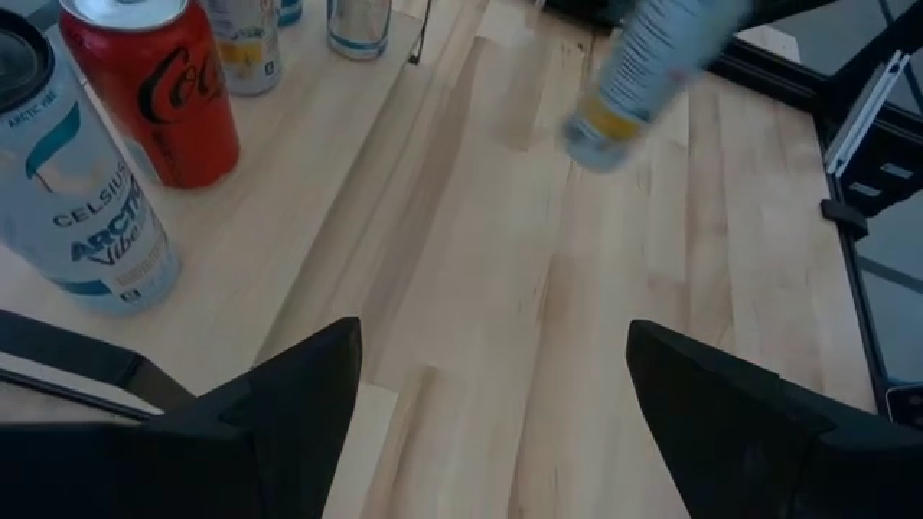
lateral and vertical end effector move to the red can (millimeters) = left by 165 and up by 80
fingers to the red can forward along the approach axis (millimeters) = 145
